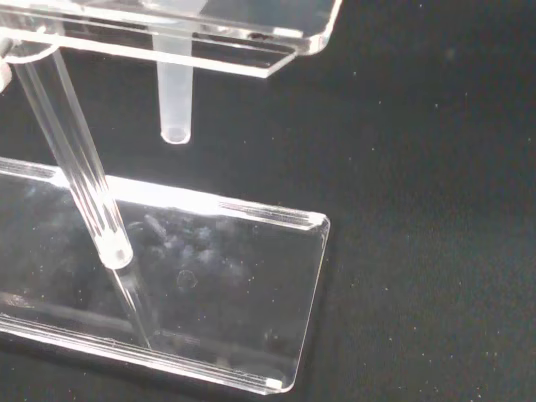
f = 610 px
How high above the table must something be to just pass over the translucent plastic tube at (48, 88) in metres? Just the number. 0.133
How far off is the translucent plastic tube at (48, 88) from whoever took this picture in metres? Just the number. 0.199
